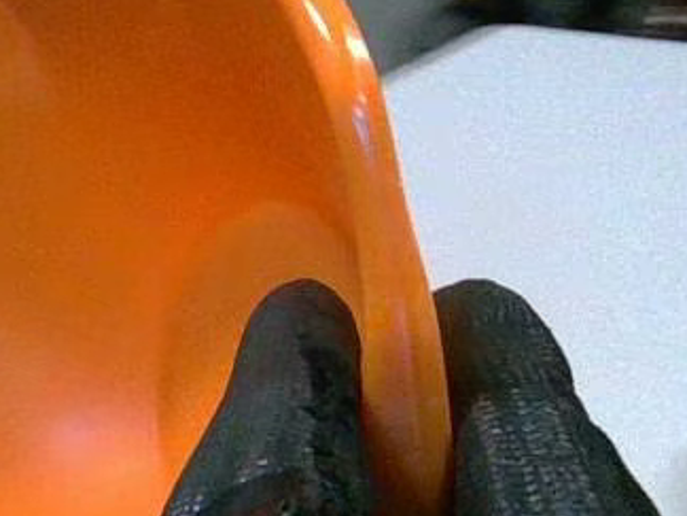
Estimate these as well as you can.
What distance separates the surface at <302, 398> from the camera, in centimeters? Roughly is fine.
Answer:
7 cm
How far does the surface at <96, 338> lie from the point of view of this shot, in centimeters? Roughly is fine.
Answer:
18 cm
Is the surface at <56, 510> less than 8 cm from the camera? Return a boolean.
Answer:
false
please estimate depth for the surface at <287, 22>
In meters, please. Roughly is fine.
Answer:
0.08 m
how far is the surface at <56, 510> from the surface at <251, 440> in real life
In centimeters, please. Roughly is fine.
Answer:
14 cm
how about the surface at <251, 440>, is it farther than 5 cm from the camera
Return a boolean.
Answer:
true
